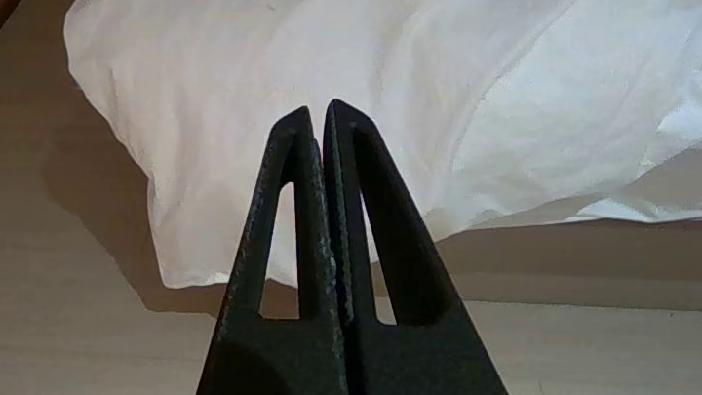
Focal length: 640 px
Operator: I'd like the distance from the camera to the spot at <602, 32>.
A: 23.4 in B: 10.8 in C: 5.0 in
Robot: A: 23.4 in
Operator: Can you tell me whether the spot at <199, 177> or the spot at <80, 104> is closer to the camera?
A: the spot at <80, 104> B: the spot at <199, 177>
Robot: B: the spot at <199, 177>
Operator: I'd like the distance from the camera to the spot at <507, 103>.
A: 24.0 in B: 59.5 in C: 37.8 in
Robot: A: 24.0 in
